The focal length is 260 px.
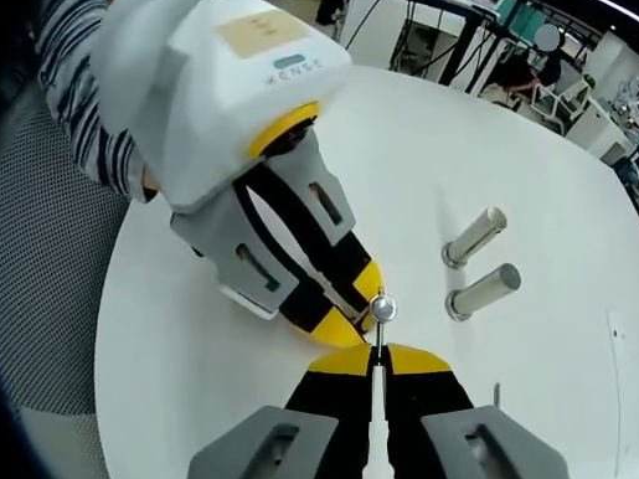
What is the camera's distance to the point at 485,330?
175 mm

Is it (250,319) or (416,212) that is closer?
(250,319)

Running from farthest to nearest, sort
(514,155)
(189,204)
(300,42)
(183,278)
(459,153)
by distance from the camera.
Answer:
(514,155), (459,153), (183,278), (189,204), (300,42)

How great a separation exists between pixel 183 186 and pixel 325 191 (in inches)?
3.19

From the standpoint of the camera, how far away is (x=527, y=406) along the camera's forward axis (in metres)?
0.138

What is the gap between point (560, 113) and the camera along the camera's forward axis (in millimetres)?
1886

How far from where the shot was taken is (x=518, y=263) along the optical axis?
0.691 ft

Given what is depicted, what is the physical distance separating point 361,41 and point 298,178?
6.129 feet

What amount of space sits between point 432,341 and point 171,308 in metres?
0.191

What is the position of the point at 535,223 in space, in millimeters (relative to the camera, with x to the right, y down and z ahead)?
(261, -17, 242)

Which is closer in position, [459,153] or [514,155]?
[459,153]

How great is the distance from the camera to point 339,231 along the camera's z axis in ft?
0.461

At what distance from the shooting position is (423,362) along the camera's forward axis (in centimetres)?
8.6

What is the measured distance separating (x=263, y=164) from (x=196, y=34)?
76 millimetres

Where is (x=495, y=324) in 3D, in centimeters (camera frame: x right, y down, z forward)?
(14.6, 7.5, 17.8)

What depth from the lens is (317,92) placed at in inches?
2.49

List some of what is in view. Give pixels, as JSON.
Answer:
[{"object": "thin wire cotter pin", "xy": [377, 333]}]

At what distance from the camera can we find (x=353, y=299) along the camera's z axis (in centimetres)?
14.8
